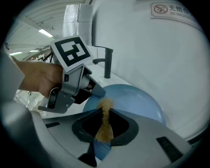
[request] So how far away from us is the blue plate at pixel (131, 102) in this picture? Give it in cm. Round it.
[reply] Its depth is about 18 centimeters.
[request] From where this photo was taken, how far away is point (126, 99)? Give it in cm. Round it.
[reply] Somewhere near 18 centimeters.
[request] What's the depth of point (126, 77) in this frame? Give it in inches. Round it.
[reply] 12 inches, roughly.
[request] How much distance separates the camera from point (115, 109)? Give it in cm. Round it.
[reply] Close to 8 centimeters.
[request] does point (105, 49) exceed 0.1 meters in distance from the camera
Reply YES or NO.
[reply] YES
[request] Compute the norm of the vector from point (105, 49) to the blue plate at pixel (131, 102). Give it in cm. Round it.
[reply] I get 28 centimeters.
